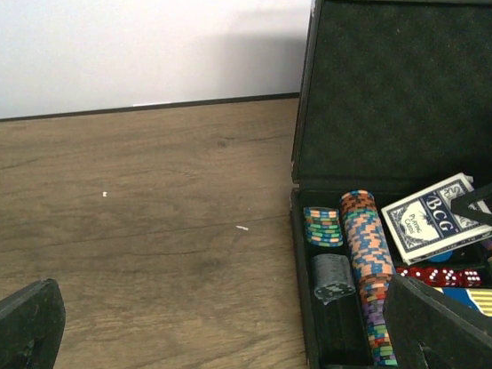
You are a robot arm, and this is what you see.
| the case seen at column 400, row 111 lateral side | right |
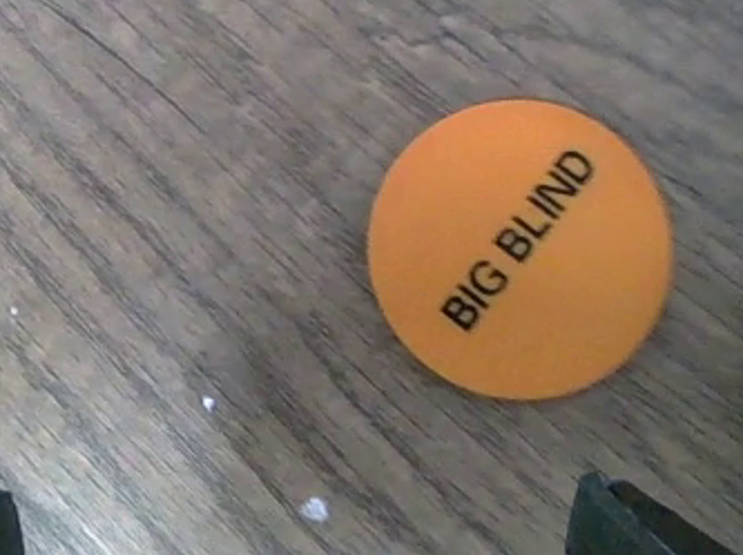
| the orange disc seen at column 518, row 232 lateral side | right |
